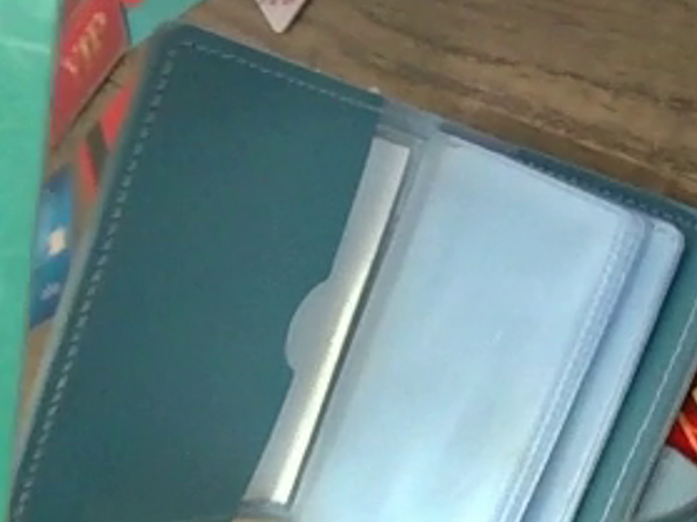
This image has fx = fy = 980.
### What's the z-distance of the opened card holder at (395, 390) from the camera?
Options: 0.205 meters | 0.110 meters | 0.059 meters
0.205 meters

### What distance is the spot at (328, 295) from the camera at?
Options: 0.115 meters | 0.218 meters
0.218 meters

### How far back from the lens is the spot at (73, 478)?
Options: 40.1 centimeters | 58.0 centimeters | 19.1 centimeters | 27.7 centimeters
19.1 centimeters

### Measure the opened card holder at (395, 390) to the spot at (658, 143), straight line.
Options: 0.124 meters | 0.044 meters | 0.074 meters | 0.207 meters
0.074 meters

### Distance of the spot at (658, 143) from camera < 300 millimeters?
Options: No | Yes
Yes

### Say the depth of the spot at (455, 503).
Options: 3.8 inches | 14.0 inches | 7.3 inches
7.3 inches

